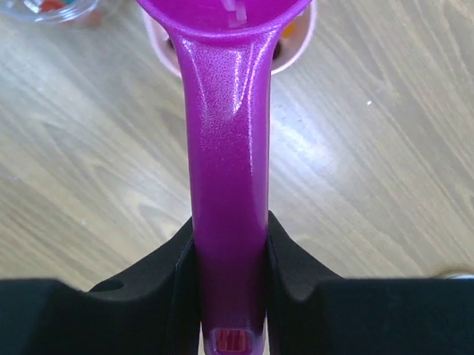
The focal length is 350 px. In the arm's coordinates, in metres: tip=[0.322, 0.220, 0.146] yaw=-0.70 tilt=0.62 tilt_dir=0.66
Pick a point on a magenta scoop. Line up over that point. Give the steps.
Magenta scoop: pixel (224, 36)
Where the gripper would land: (234, 218)
Gap right in the image ≈ -0.006 m
Gap up in the image ≈ 0.067 m
Image right, in the arm's axes = (cos(yaw), sin(yaw)) = (cos(-0.70), sin(-0.70)) = (0.765, -0.644)
Image up, in the arm's axes = (-sin(yaw), cos(yaw)) = (0.644, 0.765)
Move = gap right · image right + gap up · image up = -0.006 · (0.765, -0.644) + 0.067 · (0.644, 0.765) = (0.039, 0.055) m
Goal = tip + move = (0.322, 0.220) + (0.039, 0.055) = (0.361, 0.275) m
Length of the move = √(0.039² + 0.055²) = 0.067 m
Lined up to begin with (within 0.02 m)? 0.067 ≥ 0.02, so no
